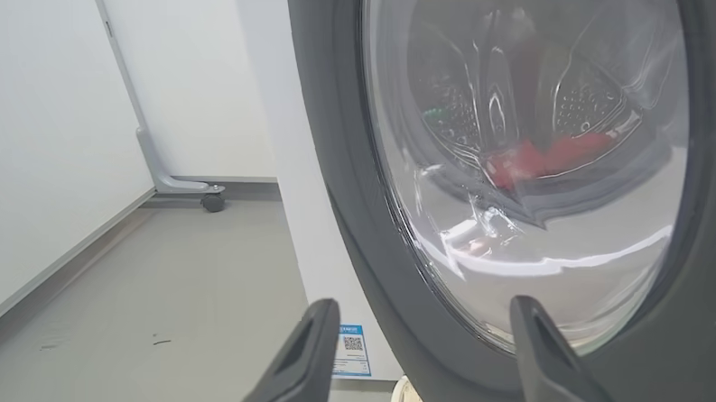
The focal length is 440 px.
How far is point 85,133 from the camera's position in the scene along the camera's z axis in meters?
0.98

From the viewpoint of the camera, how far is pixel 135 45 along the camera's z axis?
3.395 feet

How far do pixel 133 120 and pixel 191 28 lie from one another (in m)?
0.26

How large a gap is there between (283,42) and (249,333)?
0.42m

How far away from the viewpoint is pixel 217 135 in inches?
42.30

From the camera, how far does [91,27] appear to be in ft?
3.27

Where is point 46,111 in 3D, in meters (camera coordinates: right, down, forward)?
(-0.569, -0.161, 0.904)

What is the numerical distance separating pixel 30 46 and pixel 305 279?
2.292 ft

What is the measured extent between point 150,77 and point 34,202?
1.171 feet

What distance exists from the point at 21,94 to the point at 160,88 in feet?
0.87

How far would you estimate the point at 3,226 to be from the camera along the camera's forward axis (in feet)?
2.65

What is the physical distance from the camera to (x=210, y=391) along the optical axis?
1.850 feet

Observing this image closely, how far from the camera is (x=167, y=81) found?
3.446 feet

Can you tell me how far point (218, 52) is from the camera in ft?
3.25

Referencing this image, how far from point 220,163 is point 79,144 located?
0.27m

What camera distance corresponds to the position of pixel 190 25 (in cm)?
98.1

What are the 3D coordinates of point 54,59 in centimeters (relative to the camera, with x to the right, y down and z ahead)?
(-55.6, -25.7, 91.6)

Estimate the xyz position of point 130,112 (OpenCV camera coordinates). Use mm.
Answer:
(-505, -194, 1090)
